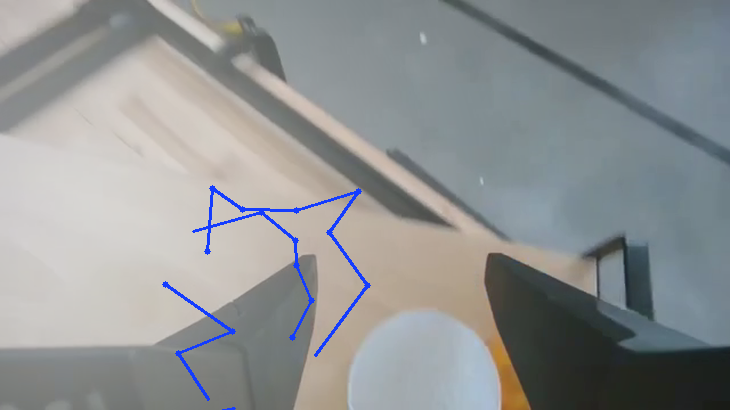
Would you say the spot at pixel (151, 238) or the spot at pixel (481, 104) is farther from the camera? the spot at pixel (481, 104)
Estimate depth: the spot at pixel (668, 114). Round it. 1.5 m
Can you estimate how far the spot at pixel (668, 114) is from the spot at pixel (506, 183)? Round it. 0.8 m
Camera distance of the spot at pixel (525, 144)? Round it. 1.4 m
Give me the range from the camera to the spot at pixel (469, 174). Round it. 1.3 m
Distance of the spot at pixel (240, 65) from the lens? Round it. 0.4 m
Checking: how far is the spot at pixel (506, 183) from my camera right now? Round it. 1.3 m
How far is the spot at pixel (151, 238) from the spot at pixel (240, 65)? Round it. 0.3 m
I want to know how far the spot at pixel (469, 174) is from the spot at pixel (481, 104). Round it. 0.3 m
